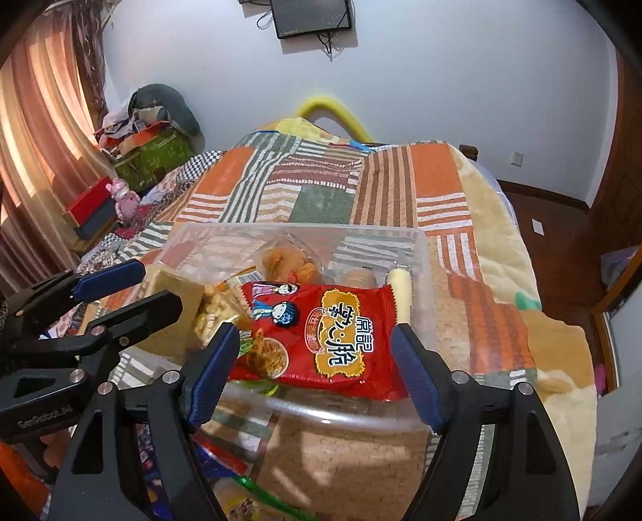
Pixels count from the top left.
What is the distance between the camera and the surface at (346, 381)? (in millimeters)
about 127 mm
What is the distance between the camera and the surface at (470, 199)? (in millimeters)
about 371 mm
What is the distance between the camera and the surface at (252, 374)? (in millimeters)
about 134 mm
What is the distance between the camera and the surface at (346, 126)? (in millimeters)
about 1233 mm
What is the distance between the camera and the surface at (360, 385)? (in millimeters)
about 126 mm
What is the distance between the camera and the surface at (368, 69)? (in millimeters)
about 969 mm
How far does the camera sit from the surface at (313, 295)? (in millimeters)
about 166 mm
